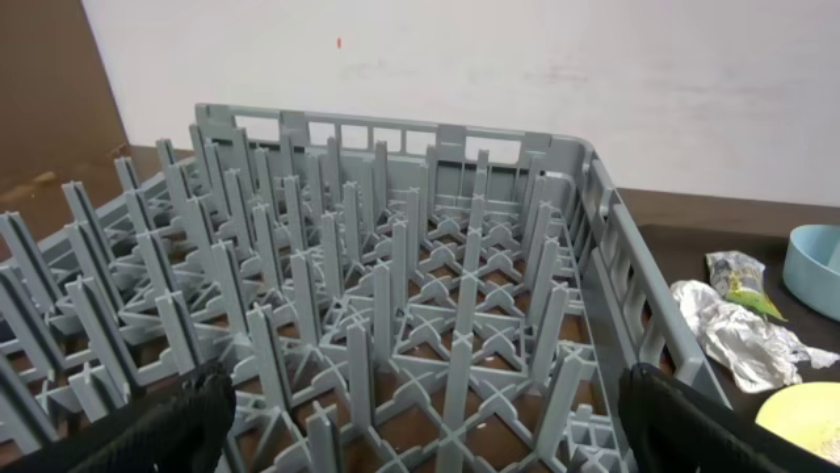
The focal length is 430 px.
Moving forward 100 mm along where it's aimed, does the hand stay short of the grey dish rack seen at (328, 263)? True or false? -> True.
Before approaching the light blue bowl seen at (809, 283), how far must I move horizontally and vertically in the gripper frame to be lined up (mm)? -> Right: 344 mm and down: 130 mm.
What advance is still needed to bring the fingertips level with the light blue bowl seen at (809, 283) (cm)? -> 25.0 cm.
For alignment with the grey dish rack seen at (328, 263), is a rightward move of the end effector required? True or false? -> False.
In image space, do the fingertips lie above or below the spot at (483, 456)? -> Above.
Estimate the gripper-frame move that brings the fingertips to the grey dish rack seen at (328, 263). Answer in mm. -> Left: 74 mm, down: 94 mm and forward: 222 mm.
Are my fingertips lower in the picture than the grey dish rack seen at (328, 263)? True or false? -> True.
